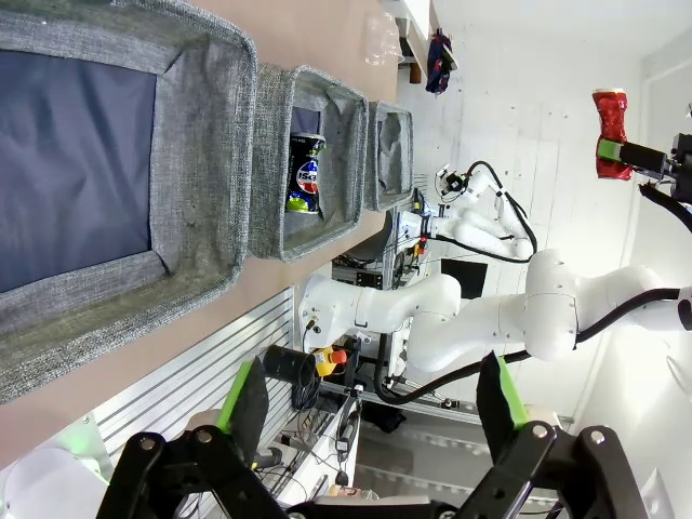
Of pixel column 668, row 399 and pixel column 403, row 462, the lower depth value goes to pixel column 668, row 399.
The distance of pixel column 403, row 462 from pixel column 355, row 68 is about 347.4 centimetres.
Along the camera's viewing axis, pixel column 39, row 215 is 21.2 centimetres out.
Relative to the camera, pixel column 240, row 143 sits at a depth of 31.4 centimetres.
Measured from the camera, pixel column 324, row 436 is 106.2 centimetres away.
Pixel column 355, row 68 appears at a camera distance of 73.7 centimetres.
